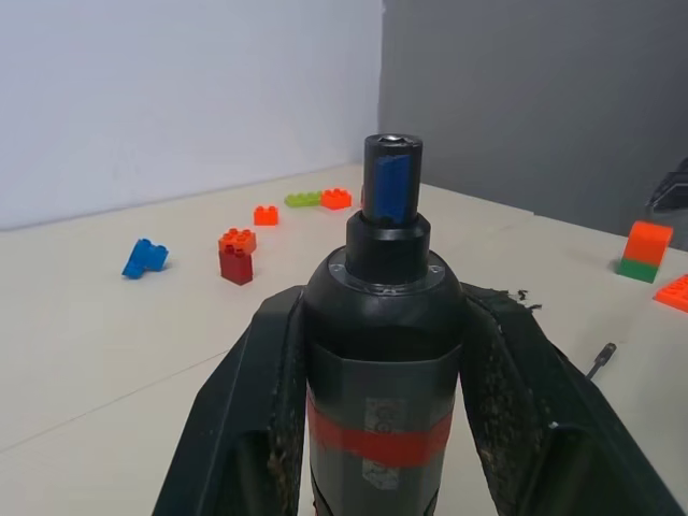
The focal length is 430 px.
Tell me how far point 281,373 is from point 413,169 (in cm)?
4.1

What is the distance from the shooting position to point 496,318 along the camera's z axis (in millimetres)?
75

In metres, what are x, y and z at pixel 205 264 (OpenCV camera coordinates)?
(-0.142, 0.005, 0.433)

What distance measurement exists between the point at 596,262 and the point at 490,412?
0.47 m

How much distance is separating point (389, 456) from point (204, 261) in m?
0.39

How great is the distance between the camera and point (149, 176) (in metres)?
0.60

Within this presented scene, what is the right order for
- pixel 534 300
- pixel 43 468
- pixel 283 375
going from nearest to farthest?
pixel 283 375 < pixel 43 468 < pixel 534 300

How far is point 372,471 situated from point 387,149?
0.06m

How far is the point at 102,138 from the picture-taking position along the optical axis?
0.55m

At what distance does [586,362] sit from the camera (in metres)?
0.30

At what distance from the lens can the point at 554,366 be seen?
2.58 inches

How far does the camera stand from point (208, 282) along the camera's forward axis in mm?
401

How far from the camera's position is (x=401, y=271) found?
0.08m

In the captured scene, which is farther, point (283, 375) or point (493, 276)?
point (493, 276)

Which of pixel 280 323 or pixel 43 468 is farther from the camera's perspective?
pixel 43 468

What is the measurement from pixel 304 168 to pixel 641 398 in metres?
0.65

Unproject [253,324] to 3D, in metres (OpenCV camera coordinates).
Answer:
(-0.017, 0.012, 0.078)

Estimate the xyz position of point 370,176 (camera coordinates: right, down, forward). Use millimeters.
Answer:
(5, -15, 76)

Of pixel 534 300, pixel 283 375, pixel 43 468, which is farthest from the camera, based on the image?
pixel 534 300

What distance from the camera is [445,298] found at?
80 millimetres

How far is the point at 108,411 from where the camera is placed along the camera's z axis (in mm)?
251

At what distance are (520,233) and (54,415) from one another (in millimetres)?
508
